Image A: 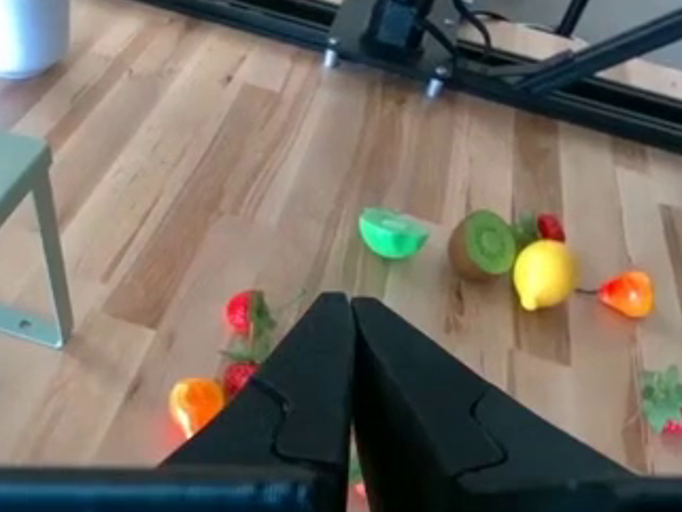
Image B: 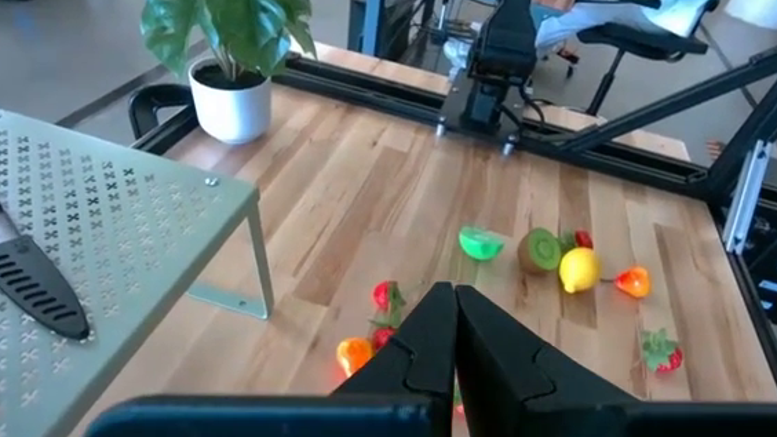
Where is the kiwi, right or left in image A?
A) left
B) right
B
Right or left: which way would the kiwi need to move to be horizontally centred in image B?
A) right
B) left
B
